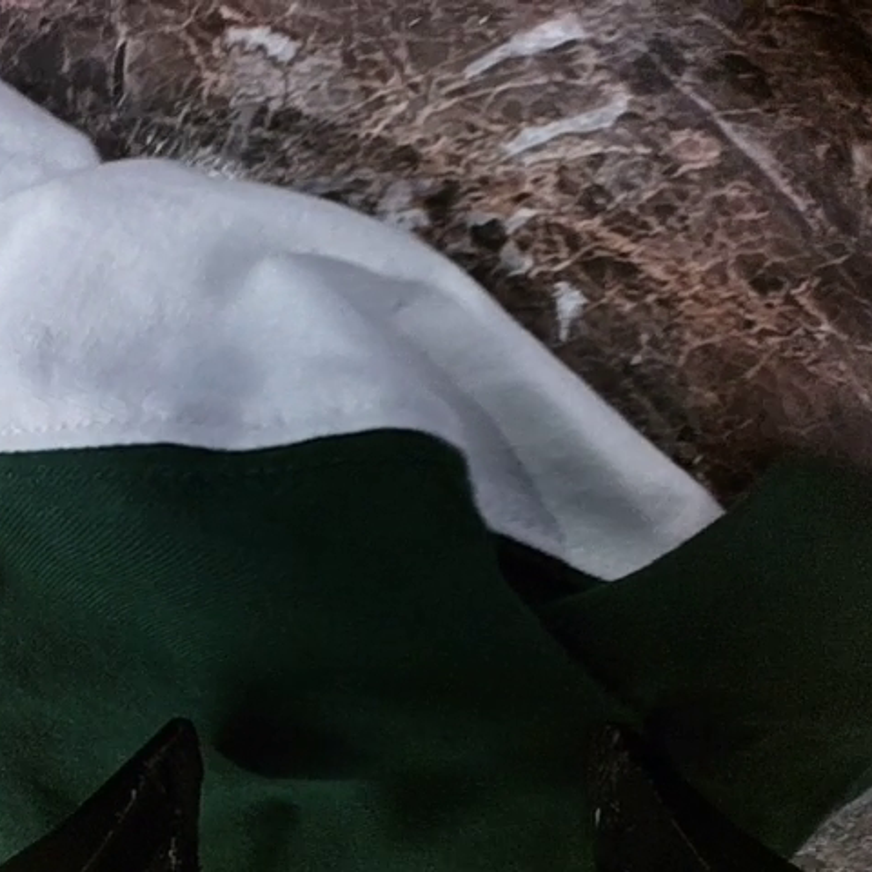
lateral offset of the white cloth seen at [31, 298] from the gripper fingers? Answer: 0.055m to the left
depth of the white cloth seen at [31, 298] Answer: 0.081m
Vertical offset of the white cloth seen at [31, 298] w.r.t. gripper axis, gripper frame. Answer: 0.071m up
